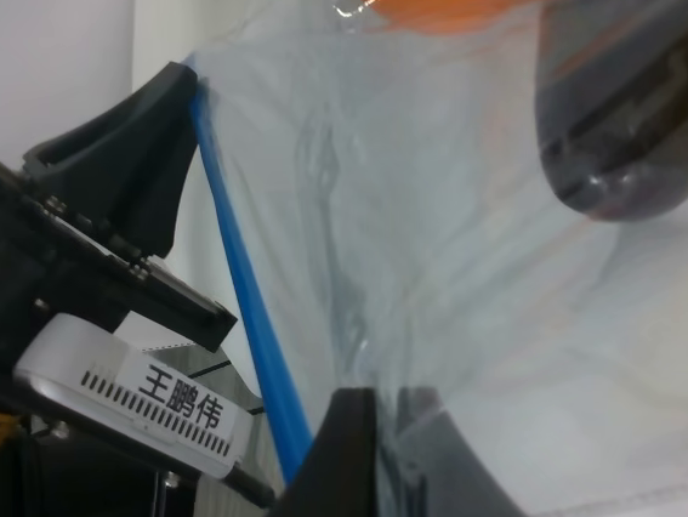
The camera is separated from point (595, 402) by 25.7 centimetres.
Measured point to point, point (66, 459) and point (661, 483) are 48.8 centimetres apart.
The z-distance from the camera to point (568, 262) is 26.0 centimetres.
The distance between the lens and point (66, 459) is 59.4 centimetres.
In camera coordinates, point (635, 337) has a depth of 24.6 centimetres.
